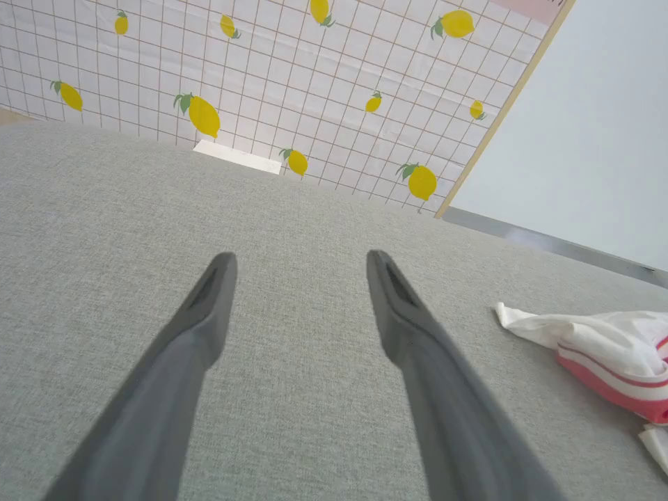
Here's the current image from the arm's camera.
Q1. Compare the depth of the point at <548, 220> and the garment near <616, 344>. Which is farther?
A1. the point at <548, 220>

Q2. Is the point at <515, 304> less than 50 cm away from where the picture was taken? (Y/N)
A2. Y

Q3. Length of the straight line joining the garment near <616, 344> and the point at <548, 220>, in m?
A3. 1.175 m

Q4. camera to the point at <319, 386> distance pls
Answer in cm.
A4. 19.5 cm

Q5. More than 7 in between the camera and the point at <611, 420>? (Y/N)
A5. Y

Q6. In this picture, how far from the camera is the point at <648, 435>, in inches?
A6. 9.7 in

